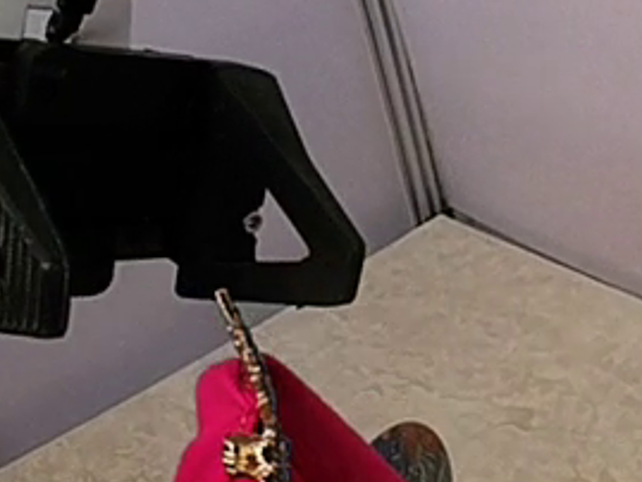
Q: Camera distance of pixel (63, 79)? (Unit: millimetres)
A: 191 mm
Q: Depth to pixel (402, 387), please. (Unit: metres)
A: 0.781 m
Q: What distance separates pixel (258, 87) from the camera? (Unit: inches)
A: 8.5 in
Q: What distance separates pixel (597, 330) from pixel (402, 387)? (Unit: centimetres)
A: 19.9 cm
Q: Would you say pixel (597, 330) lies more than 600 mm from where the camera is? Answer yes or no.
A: yes
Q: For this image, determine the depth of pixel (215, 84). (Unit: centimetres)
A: 21.3 cm
